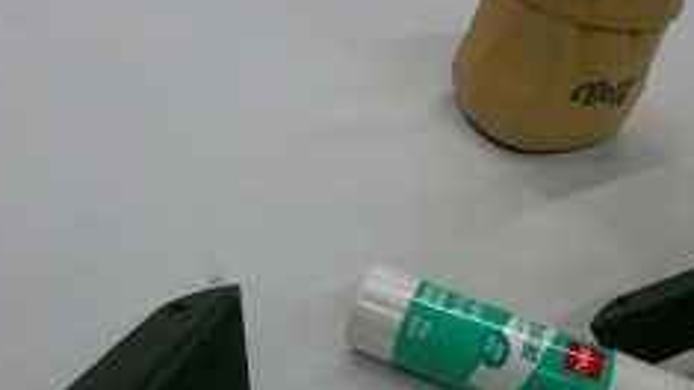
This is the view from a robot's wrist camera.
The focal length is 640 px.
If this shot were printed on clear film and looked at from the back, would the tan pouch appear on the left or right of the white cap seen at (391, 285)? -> left
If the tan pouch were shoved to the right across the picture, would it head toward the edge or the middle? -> the edge
